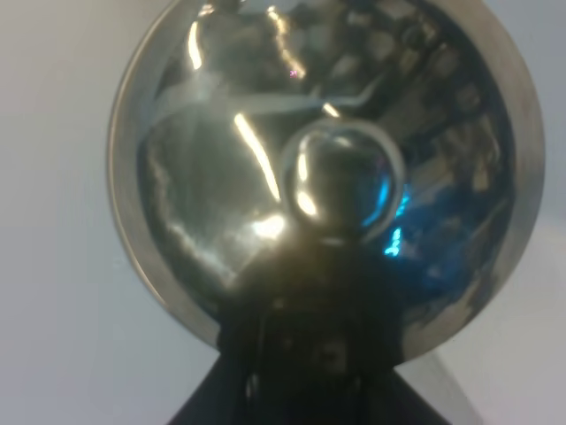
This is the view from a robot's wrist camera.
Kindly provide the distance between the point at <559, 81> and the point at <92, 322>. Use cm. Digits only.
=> 26.7
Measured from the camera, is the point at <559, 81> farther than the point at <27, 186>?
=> Nope
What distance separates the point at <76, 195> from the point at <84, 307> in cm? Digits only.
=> 6.4
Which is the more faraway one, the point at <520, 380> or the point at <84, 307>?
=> point at <520, 380>
